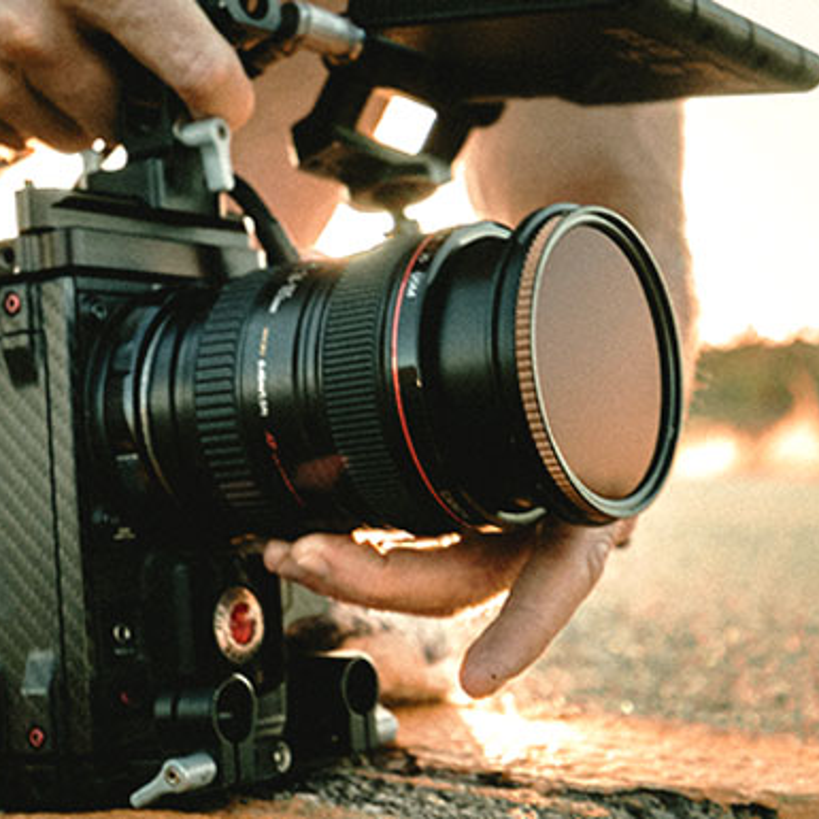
please estimate depth for the camera lens located at <418, 383>

52 cm

Estimate how far from the lens the red ring on lens located at <398, 375> is.

52 cm

What distance separates the focus ring on lens located at <366, 398> from the camera?

53 cm

depth of the camera body located at <1, 517>

58 cm

